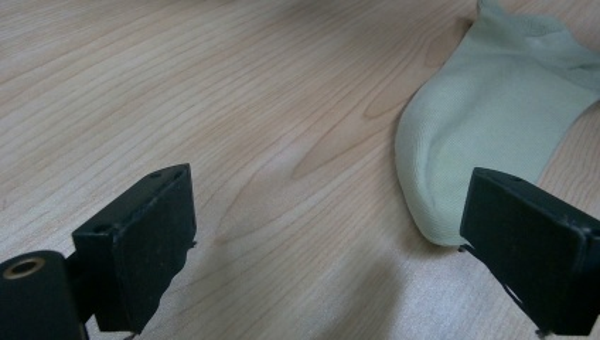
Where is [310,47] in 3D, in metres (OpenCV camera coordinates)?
(0.006, -0.069, 0.172)

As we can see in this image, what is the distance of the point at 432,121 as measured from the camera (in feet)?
0.463

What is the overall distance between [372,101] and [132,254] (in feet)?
0.426

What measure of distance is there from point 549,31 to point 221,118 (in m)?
0.219

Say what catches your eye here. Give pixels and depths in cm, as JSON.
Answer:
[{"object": "flat sock", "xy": [495, 106], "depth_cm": 16.6}]

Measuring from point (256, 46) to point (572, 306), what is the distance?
0.531 feet

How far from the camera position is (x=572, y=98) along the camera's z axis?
0.564ft

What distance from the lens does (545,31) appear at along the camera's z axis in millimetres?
200

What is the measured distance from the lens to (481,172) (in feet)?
0.289

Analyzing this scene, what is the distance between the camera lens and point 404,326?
105 mm

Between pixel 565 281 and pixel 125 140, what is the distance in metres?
0.147

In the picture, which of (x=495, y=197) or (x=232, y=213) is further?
(x=232, y=213)

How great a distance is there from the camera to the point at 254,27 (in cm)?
17.4

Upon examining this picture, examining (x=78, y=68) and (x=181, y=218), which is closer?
(x=181, y=218)

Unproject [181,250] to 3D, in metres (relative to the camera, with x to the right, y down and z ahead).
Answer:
(-0.032, 0.022, 0.083)

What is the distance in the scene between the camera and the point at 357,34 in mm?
183

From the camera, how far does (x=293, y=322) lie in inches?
4.01

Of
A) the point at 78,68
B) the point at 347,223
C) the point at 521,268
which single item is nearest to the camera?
the point at 521,268
